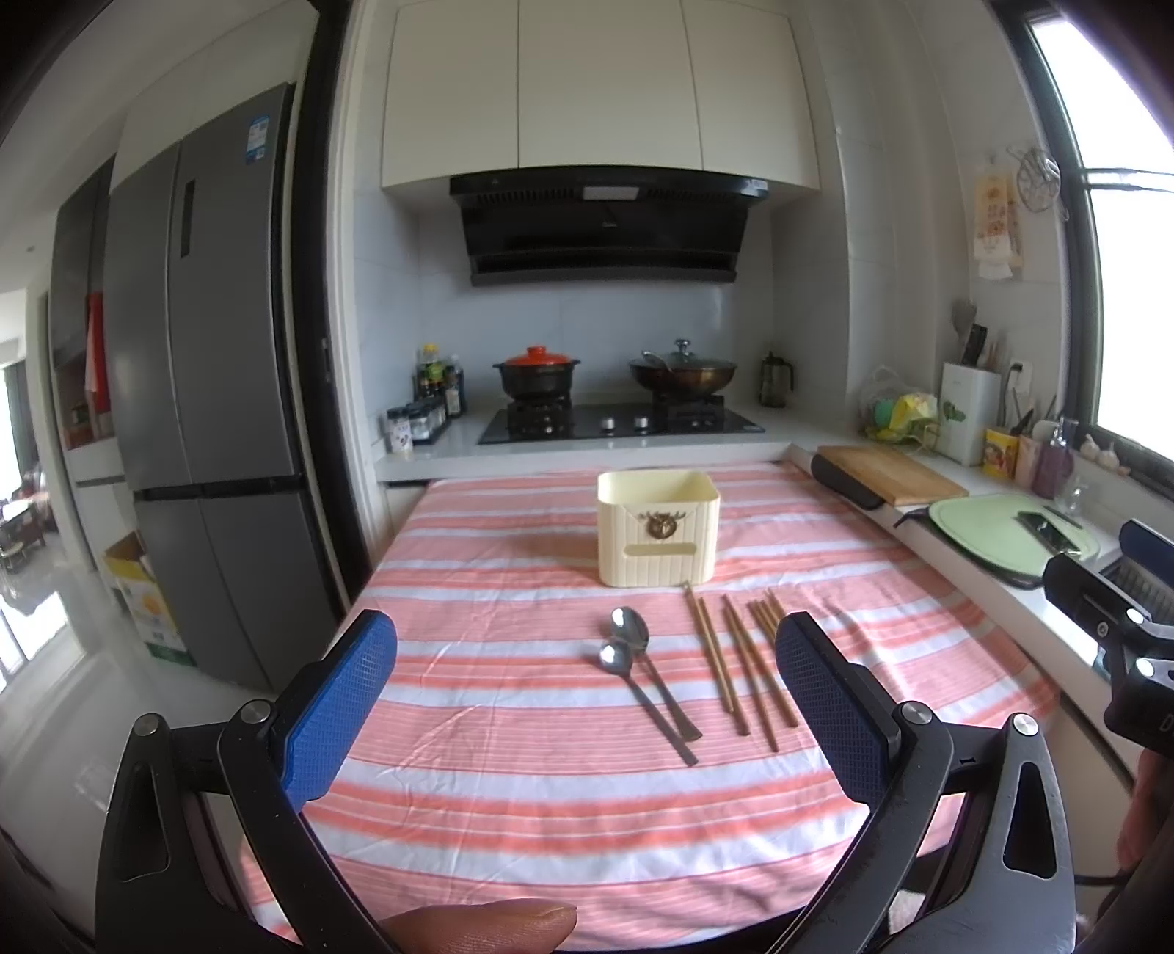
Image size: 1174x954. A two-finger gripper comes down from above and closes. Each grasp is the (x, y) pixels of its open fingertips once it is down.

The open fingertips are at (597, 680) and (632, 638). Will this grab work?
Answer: No

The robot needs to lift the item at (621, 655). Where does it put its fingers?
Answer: [[591, 664], [639, 652]]

